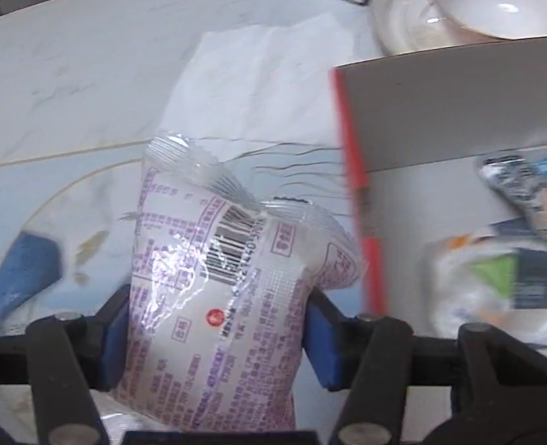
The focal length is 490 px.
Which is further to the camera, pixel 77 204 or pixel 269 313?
pixel 77 204

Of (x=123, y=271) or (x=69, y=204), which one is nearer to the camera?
(x=123, y=271)

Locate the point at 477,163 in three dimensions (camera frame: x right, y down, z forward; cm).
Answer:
(15.5, -4.2, 35.0)

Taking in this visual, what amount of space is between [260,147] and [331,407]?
0.697 feet

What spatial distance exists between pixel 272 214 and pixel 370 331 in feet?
0.159

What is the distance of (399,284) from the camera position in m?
0.317

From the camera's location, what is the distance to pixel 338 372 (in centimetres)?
9.5

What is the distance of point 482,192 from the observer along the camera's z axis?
33.7cm

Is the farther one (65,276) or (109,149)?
(109,149)

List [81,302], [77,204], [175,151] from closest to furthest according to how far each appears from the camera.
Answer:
[175,151] < [81,302] < [77,204]

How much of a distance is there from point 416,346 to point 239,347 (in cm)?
4.5

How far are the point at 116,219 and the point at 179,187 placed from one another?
0.907ft

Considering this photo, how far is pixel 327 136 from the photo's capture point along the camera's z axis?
39.1 cm

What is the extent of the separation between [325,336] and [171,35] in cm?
47.3

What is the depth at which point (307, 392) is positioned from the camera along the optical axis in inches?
11.60

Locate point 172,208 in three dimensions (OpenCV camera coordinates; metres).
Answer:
(-0.027, -0.004, 0.130)

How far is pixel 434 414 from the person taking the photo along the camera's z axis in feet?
0.889

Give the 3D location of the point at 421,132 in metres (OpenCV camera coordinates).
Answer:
(0.104, -0.061, 0.327)

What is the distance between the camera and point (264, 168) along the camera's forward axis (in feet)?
1.270

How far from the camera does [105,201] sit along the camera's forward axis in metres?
0.401

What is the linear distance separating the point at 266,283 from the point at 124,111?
1.257ft

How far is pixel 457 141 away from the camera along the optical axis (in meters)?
0.337

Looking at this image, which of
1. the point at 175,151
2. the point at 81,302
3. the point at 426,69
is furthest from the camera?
the point at 81,302
